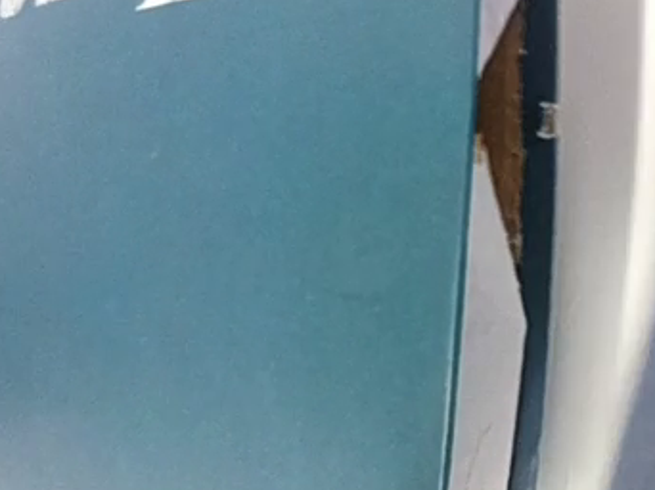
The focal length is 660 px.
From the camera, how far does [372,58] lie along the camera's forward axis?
0.085m

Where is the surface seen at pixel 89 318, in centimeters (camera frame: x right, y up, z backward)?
(-4.7, -1.4, -12.4)

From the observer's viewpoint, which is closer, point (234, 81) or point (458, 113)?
point (458, 113)

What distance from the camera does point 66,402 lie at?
0.436 ft

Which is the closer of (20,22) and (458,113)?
(458,113)

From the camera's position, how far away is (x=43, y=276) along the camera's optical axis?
0.133m

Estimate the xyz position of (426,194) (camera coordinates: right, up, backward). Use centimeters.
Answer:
(1.2, 0.6, -8.1)

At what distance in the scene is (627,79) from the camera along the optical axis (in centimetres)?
12.7

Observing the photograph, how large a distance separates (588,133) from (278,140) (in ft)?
0.251

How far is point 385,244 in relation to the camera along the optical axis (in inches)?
3.35

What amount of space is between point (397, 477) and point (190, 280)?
0.046 m

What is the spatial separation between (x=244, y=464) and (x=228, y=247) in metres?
0.035

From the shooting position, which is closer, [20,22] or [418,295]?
[418,295]

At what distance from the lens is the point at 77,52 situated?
0.122 m

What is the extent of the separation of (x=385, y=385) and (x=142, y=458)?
5.9cm

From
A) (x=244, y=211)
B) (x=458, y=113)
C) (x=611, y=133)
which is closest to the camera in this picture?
(x=458, y=113)

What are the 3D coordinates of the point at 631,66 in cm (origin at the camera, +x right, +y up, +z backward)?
(6.4, 3.9, -12.7)

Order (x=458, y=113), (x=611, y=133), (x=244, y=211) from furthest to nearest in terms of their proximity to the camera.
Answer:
1. (x=611, y=133)
2. (x=244, y=211)
3. (x=458, y=113)

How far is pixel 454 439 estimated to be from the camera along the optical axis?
87 millimetres

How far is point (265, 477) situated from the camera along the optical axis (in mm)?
100

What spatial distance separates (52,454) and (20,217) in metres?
0.054

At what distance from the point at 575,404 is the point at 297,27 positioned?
96mm

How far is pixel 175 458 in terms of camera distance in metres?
0.113
